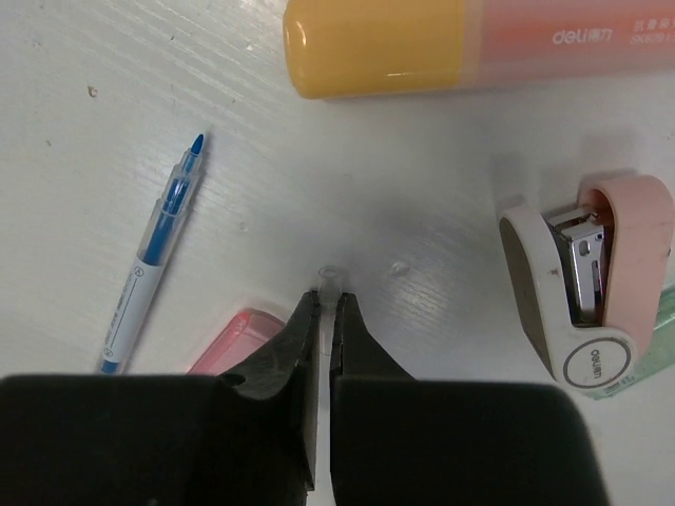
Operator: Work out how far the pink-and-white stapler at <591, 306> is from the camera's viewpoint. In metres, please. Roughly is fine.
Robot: About 0.12m
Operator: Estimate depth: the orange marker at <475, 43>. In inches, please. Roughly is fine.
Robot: About 4in
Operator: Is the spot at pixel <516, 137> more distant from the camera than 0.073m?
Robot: Yes
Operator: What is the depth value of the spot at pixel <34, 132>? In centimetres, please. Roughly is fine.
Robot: About 12cm
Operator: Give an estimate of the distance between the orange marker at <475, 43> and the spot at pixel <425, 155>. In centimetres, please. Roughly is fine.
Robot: About 4cm
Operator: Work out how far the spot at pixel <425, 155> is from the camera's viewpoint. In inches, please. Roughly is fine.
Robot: About 5in
